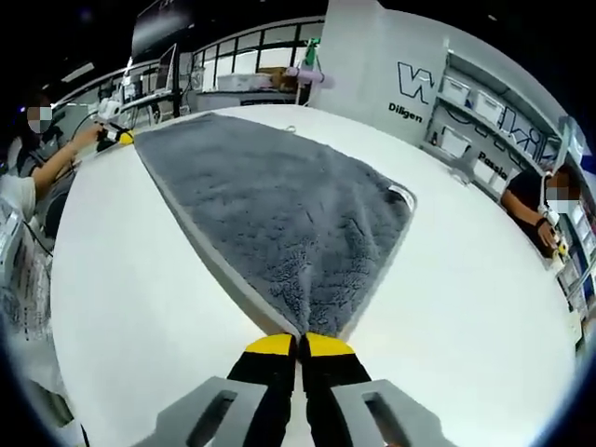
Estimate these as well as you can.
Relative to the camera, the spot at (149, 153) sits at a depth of 31.2 cm.
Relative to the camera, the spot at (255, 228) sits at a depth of 18.1 cm.
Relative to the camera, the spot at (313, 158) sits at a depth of 31.5 cm.
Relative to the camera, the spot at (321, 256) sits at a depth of 16.6 cm.
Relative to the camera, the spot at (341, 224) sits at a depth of 19.8 cm.
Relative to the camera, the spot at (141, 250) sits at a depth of 15.1 cm.
